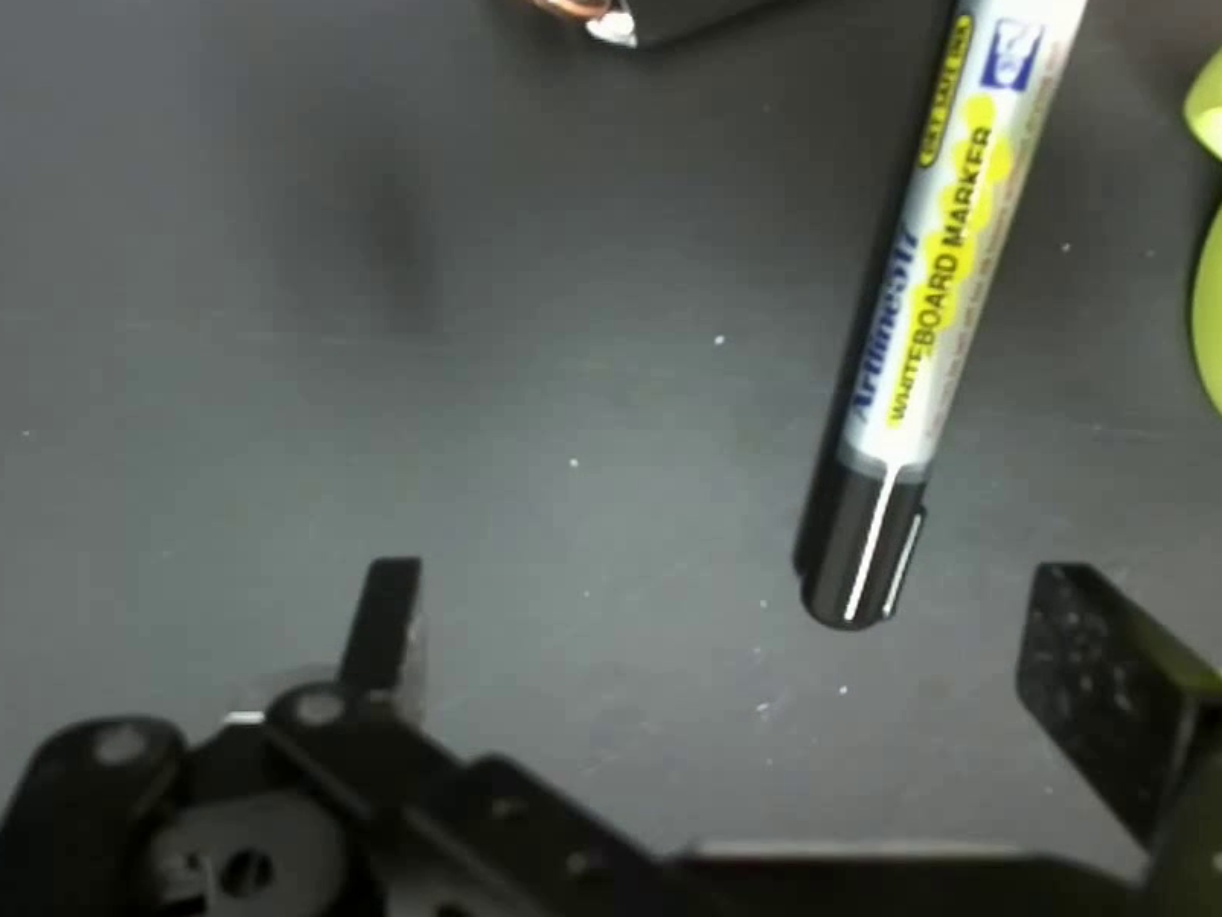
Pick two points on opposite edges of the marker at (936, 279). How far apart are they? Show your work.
Physical span ≈ 1.9 cm
Endpoints: (882, 262), (987, 295)
Span in the image = √((987 − 882)² + (295 − 262)²) = 110 px
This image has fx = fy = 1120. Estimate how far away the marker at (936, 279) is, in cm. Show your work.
Depth = focal length × physical span ÷ span in the image = 1120 × 1.9 ÷ 110 = 19.3 cm
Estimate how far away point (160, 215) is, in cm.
21.4
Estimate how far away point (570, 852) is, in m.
0.087
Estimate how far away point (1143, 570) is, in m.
0.237
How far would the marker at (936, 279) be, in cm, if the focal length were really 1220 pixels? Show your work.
Depth = focal length × physical span ÷ span in the image = 1220 × 1.9 ÷ 110 = 21.1 cm
